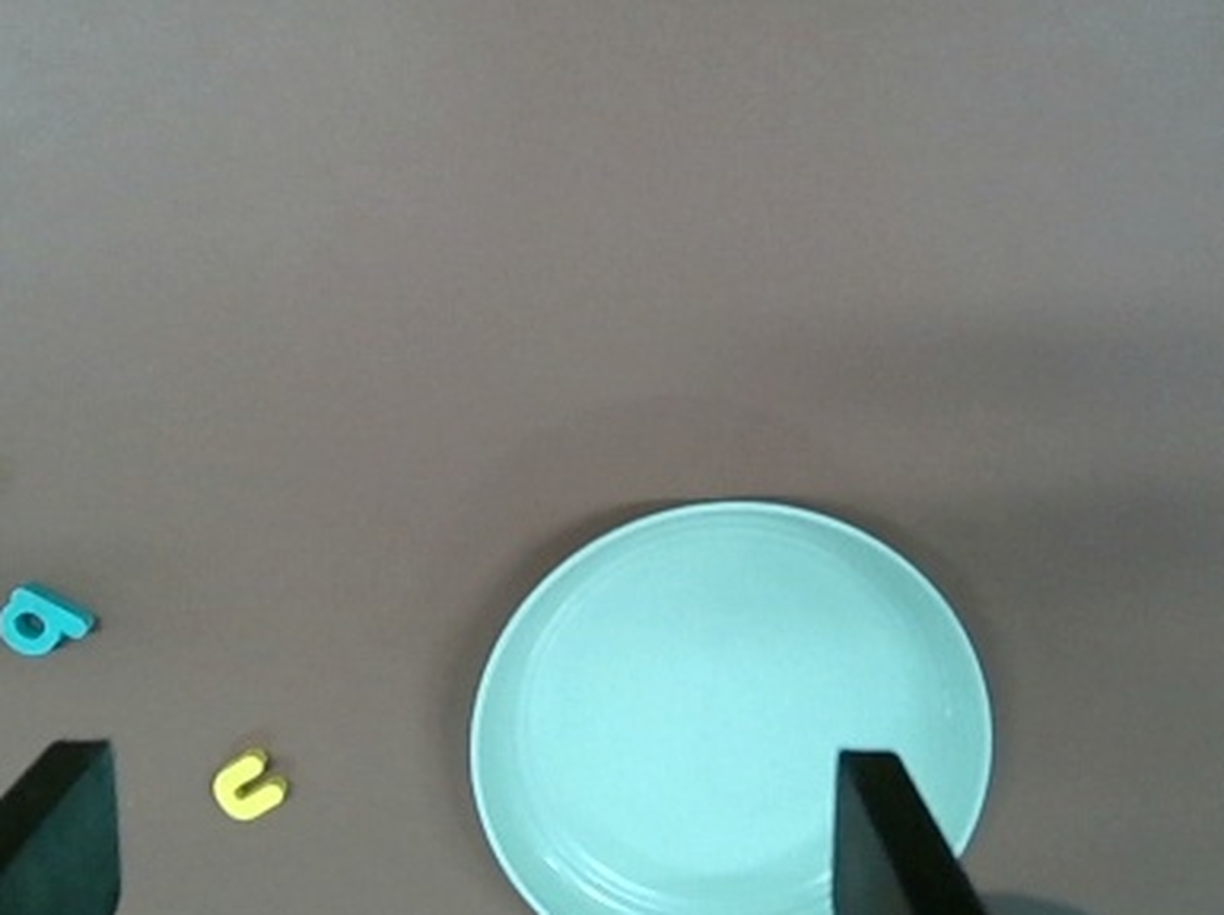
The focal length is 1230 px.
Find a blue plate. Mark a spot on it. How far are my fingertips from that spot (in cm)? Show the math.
Where the fingertips would meet: at (486, 776), depth ~ 16.4 cm
Blue plate: at (669, 703), depth ~ 48.4 cm
Forward = object depth - fingertip depth = 48.4 - 16.4 = 32.0 cm
Right of the fingertips ~ 5.1 cm
Down from the fingertips ~ 8.8 cm
Total distance = sqrt(forward**2 + right**2 + down**2) = sqrt(32.0**2 + 5.1**2 + 8.8**2) = 33.6 cm
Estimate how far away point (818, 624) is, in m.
0.478
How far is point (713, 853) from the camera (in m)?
0.494
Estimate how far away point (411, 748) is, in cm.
49.1
